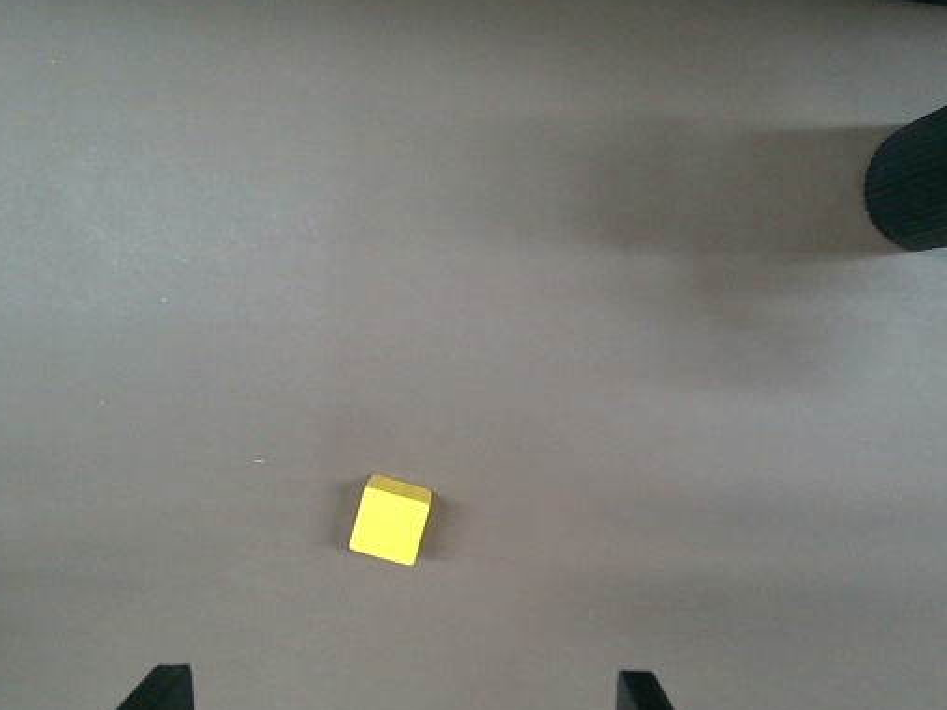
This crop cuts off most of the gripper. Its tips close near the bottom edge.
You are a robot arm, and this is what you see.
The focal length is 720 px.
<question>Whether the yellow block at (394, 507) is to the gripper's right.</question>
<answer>No.</answer>
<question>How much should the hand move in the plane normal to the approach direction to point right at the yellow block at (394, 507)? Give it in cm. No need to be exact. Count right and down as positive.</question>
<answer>-3, 4</answer>
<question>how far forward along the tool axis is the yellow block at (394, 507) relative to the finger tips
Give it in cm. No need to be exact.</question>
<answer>36</answer>
